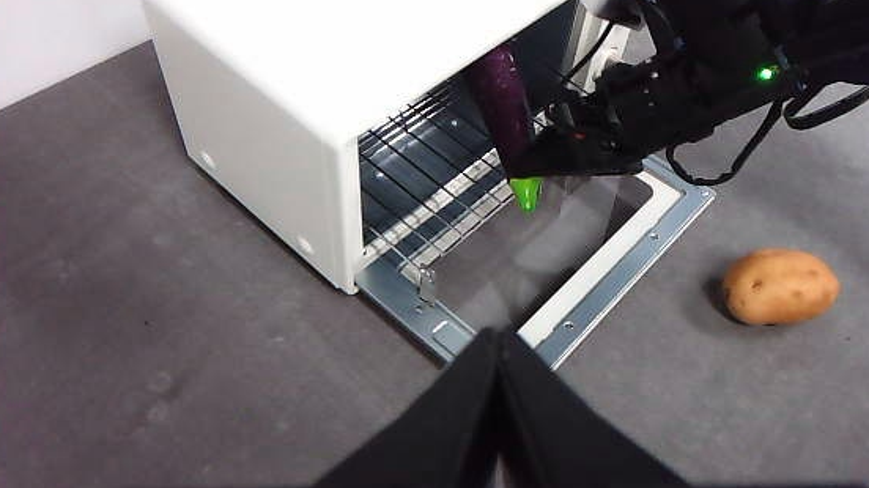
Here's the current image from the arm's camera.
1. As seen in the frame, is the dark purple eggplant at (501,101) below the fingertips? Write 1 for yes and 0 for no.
0.
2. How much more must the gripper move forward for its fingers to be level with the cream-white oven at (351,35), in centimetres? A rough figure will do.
Estimated 38 centimetres.
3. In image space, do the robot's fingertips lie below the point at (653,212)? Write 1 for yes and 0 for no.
1.
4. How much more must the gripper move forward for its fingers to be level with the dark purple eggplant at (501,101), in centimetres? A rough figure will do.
Estimated 44 centimetres.
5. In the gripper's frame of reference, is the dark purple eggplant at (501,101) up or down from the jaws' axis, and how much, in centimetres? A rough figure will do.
The gripper should go 5 centimetres down.
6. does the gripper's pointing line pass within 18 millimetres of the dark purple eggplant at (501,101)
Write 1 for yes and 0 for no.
0
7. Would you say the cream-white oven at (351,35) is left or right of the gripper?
Left for the cream-white oven at (351,35).
